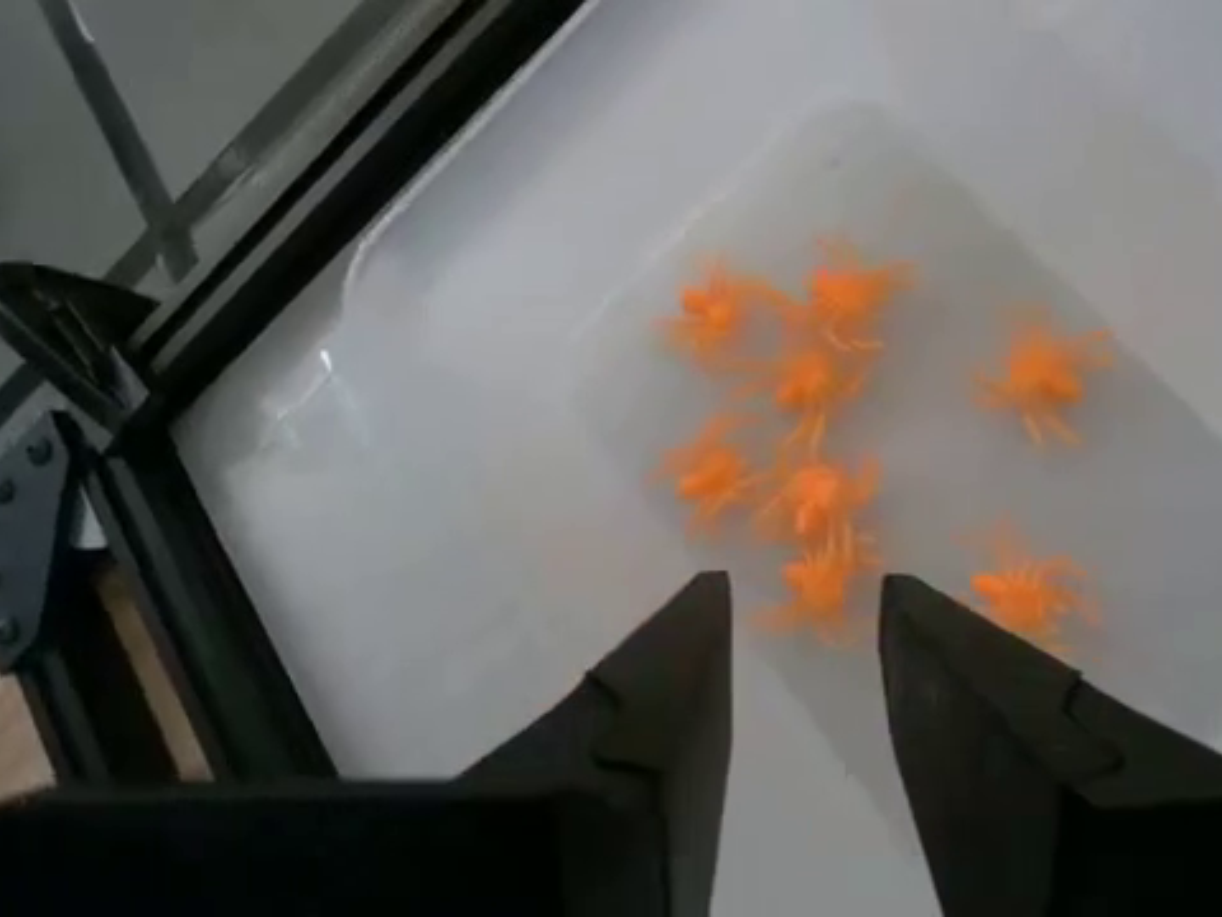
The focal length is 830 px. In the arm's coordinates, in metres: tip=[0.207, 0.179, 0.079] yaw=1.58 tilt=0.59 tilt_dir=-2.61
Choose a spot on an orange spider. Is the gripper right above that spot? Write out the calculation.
Orange spider: at (706, 467)
Spot straight below the gripper: (896, 605)
Error right in the picture ≈ -0.045 m
Error up in the picture ≈ 0.033 m
Picture right, in the arm's axes = (cos(yaw), sin(yaw)) = (cos(1.58), sin(1.58)) = (-0.009, 1.000)
Picture up, in the arm's axes = (-sin(yaw), cos(yaw)) = (-1.000, -0.009)
Move = error right · picture right + error up · picture up = -0.045 · (-0.009, 1.000) + 0.033 · (-1.000, -0.009) = (-0.033, -0.045) m
Target = tip + move = (0.207, 0.179) + (-0.033, -0.045) = (0.174, 0.134) m
Distance to move = √((-0.033)² + (-0.045)²) = 0.056 m
Lined up (within 0.02 m)? 0.056 ≥ 0.02, so no
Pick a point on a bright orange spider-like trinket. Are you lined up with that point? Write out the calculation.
Bright orange spider-like trinket: at (818, 500)
Spot straight below the gripper: (896, 605)
Error right in the picture ≈ -0.017 m
Error up in the picture ≈ 0.024 m
Picture right, in the arm's axes = (cos(yaw), sin(yaw)) = (cos(1.58), sin(1.58)) = (-0.009, 1.000)
Picture up, in the arm's axes = (-sin(yaw), cos(yaw)) = (-1.000, -0.009)
Move = error right · picture right + error up · picture up = -0.017 · (-0.009, 1.000) + 0.024 · (-1.000, -0.009) = (-0.024, -0.017) m
Target = tip + move = (0.207, 0.179) + (-0.024, -0.017) = (0.183, 0.162) m
Distance to move = √((-0.024)² + (-0.017)²) = 0.029 m
Lined up (within 0.02 m)? 0.029 ≥ 0.02, so no
